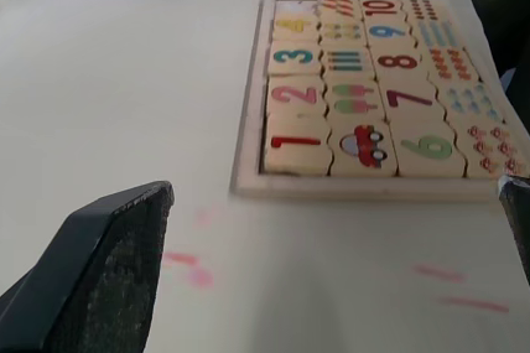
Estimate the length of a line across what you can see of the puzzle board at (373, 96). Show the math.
Actual span ≈ 13.1 cm
Opposite edges: (245, 95), (507, 99)
Span in the image = √((507 − 245)² + (99 − 95)²) = 262 px
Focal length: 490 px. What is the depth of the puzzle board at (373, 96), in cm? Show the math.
Distance from the camera = focal length × actual span ÷ span in the image = 490 × 13.1 ÷ 262 = 24.5 cm
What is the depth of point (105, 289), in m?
0.068
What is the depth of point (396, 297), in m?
0.158
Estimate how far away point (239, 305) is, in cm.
15.3
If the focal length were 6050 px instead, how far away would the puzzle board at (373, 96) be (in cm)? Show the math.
Distance from the camera = focal length × actual span ÷ span in the image = 6050 × 13.1 ÷ 262 = 302.5 cm
